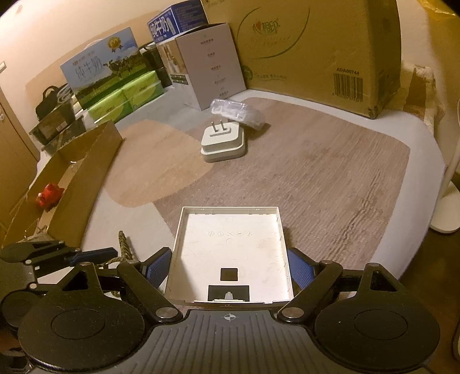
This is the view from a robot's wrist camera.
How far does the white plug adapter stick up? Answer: As it sits, the white plug adapter is 31 mm tall.
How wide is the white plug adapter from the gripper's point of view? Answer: To fit around the white plug adapter, the fingers should spread 62 mm.
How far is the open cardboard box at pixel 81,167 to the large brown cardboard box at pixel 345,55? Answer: Measured point to point, the open cardboard box at pixel 81,167 and the large brown cardboard box at pixel 345,55 are 470 mm apart.
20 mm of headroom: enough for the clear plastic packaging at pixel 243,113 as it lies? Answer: no
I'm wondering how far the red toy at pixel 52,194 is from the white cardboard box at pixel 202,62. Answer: distance from the white cardboard box at pixel 202,62 to the red toy at pixel 52,194 is roughly 431 mm
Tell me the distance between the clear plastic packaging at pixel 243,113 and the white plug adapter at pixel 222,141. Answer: In the real scene, the clear plastic packaging at pixel 243,113 and the white plug adapter at pixel 222,141 are separated by 58 mm, point to point.
